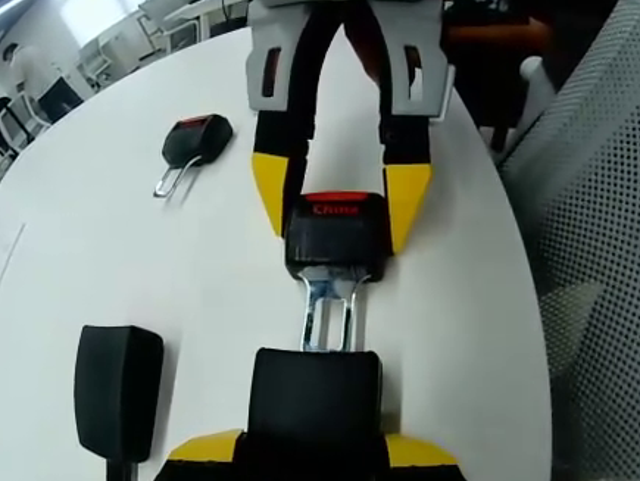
Please estimate how far the surface at (x=392, y=314) lies from the surface at (x=503, y=319). 57 mm
Please estimate how far the surface at (x=231, y=377) lies from the surface at (x=356, y=364). 67 mm
Please estimate how far the surface at (x=112, y=430) lies from the surface at (x=403, y=364). 147 mm
Camera distance of the surface at (x=503, y=319)? 130 mm
Is the surface at (x=403, y=364) less than 90 mm out from the lens? no
Depth estimate for the surface at (x=231, y=377), please. 137 mm
Which is nearer in depth, the surface at (x=392, y=314) or the surface at (x=356, y=364)? the surface at (x=356, y=364)
How far off is the surface at (x=112, y=430) from whoever took this picture? 107 mm
